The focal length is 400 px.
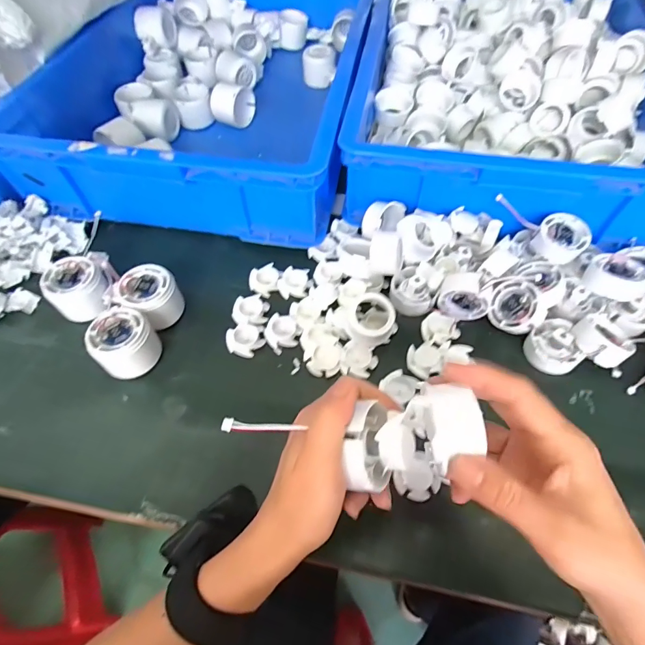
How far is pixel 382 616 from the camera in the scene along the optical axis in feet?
3.008

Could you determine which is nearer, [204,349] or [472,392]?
[472,392]

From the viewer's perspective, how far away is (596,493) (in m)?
0.203

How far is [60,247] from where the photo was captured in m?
0.507

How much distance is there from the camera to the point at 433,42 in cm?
61.9

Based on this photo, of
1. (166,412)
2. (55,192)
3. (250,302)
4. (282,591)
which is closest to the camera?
(166,412)

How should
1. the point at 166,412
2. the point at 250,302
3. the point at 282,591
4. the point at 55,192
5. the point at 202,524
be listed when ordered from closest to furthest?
the point at 202,524
the point at 166,412
the point at 250,302
the point at 55,192
the point at 282,591

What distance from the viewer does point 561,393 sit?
0.404 metres

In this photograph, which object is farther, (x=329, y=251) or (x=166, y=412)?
(x=329, y=251)

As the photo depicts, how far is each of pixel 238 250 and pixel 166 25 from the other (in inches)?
18.64

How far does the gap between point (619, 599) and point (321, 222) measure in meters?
0.441

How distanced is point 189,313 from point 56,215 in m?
0.244

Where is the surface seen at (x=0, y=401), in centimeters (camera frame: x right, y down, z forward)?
(-32.3, 7.9, 40.3)

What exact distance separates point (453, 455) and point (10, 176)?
598 mm

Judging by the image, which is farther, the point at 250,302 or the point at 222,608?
the point at 250,302

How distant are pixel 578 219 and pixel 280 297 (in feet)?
1.159

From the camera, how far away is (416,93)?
0.571m

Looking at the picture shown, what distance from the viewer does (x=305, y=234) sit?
491mm

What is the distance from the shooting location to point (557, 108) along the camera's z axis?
553mm

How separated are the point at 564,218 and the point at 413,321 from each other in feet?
0.693

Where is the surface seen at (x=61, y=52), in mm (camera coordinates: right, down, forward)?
(-355, -367, 547)

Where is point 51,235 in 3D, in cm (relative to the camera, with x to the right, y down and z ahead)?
(-34.0, -10.8, 50.4)

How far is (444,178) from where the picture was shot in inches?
17.40
